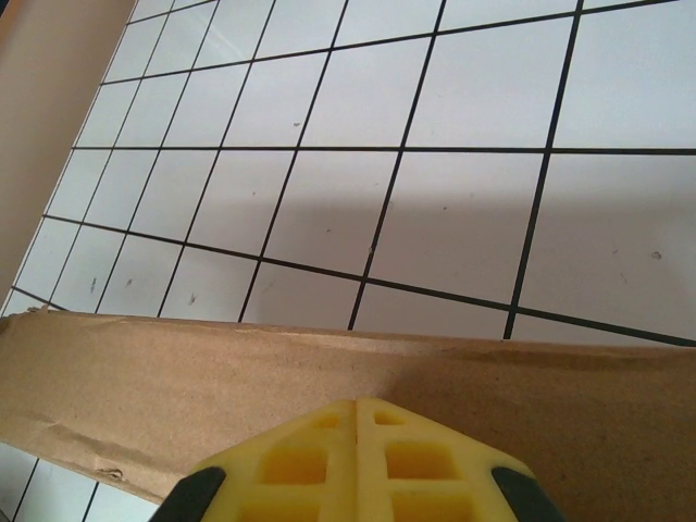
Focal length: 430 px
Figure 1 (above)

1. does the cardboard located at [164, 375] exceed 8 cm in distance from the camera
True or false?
True.
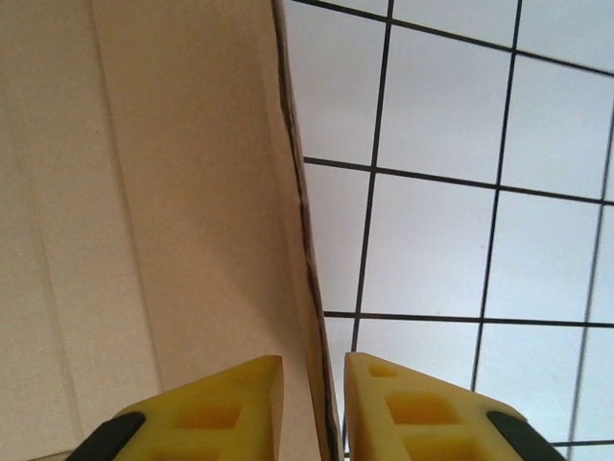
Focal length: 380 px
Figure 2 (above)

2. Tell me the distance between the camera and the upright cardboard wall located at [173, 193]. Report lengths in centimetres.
22.7 cm.
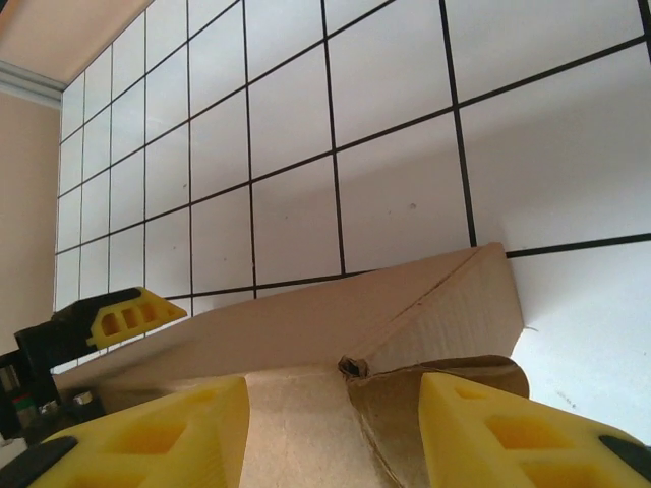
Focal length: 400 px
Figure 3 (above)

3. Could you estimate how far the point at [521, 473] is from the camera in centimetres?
5.4 cm.
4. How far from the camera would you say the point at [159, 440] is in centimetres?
7.2 cm.
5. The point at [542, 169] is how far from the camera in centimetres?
22.6 cm.
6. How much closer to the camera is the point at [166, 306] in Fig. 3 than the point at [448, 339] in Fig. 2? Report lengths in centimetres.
3.8 cm.
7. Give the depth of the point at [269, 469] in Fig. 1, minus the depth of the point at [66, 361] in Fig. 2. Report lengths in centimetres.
-15.1 cm.
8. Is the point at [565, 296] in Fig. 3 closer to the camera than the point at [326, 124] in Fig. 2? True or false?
True.
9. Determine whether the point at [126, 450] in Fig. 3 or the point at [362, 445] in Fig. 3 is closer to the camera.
The point at [126, 450] in Fig. 3.
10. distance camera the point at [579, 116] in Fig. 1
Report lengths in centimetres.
25.7 cm.
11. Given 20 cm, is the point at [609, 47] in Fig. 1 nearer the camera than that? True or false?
False.
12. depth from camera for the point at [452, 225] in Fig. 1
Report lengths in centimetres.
27.7 cm.
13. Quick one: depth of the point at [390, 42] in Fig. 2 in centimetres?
25.4 cm.
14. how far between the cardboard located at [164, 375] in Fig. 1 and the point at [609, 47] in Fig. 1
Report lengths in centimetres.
30.3 cm.
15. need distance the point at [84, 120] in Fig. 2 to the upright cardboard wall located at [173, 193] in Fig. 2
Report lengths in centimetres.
6.3 cm.
